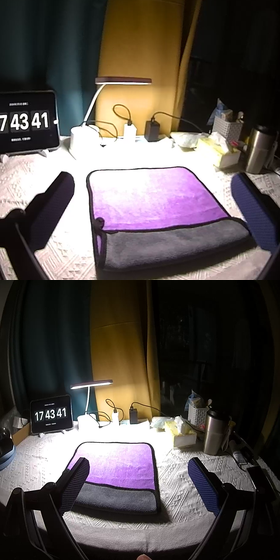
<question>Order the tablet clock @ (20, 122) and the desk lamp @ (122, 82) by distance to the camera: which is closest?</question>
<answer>desk lamp</answer>
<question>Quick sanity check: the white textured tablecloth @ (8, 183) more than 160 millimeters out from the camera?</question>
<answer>yes</answer>
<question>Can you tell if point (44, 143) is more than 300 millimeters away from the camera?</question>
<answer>yes</answer>
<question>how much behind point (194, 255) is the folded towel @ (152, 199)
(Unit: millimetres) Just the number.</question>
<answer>151</answer>
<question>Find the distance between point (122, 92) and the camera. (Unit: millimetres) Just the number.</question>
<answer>602</answer>
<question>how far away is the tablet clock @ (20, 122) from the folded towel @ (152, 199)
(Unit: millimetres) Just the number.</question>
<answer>427</answer>
